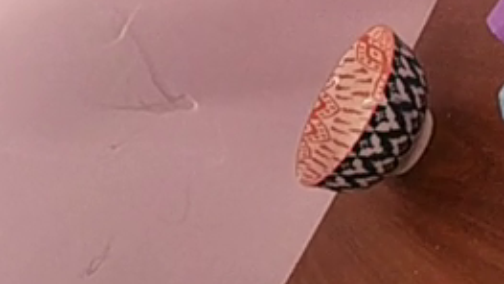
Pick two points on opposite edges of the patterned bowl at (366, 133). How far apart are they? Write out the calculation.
Physical size ≈ 9.5 cm
Edges: (330, 189), (413, 55)
Size in pixels = √((413 − 330)² + (189 − 55)²) = 158 px
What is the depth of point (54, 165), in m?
0.57
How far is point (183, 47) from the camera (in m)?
0.54
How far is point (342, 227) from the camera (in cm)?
46.9
